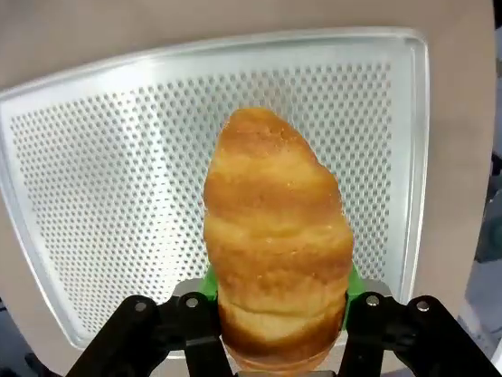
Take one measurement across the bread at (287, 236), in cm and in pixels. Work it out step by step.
Actual size: about 4.7 cm
Edges: (208, 251), (347, 226)
Size in pixels = sqrt((347 - 208)^2 + (251 - 226)^2) = 141 px
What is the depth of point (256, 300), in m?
0.093
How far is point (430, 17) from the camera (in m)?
0.232
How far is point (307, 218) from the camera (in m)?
0.096
